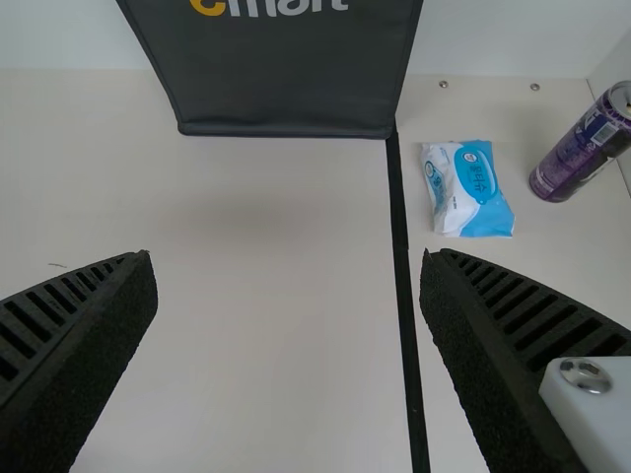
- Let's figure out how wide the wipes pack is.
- Roughly 3.0 inches.
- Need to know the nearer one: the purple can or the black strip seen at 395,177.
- That's the purple can.
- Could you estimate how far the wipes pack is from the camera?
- Around 17.2 inches.
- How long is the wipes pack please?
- Approximately 4.6 inches.
